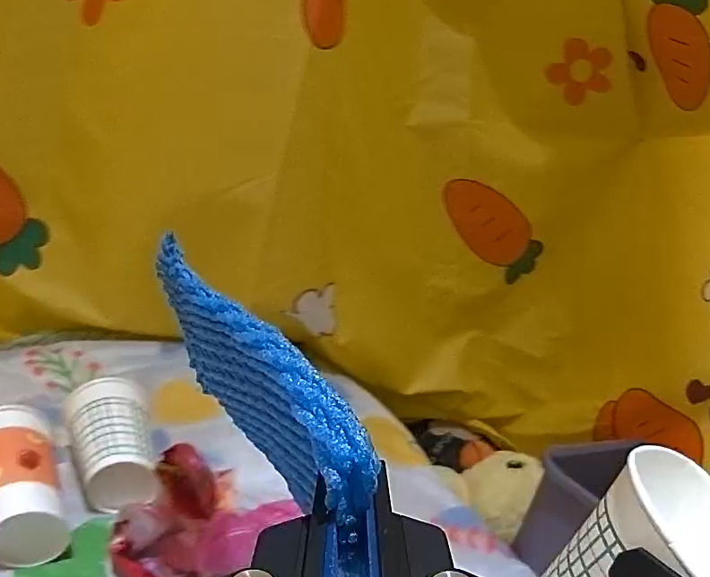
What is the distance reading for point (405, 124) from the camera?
0.571m

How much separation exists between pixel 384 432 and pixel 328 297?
0.447ft

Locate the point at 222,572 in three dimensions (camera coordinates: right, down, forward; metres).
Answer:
(-0.070, 0.147, 0.251)

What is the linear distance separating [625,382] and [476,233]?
262mm

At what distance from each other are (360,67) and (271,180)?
162mm

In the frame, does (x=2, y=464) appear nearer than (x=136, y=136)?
Yes

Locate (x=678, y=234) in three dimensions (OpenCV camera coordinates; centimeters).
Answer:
(39.8, -7.6, 59.0)

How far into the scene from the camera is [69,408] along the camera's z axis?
1.115 ft

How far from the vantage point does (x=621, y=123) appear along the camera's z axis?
605 millimetres

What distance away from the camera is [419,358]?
0.653 m

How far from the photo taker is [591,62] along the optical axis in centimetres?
54.4

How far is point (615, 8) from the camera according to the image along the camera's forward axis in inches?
19.68

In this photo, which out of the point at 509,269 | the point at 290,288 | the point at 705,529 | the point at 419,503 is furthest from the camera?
the point at 509,269

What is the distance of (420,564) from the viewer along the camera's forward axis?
81 millimetres

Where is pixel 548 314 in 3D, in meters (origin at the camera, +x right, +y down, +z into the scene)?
(0.258, 0.032, 0.699)

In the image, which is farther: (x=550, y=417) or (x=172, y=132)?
(x=550, y=417)

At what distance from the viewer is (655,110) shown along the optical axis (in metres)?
0.585

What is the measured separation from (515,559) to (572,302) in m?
0.413

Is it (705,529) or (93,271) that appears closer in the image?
(705,529)

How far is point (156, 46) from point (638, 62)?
0.533 metres

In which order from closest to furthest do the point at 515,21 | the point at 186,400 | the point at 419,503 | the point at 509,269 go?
the point at 419,503, the point at 186,400, the point at 515,21, the point at 509,269

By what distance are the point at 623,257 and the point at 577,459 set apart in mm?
333

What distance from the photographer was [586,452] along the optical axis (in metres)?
0.427
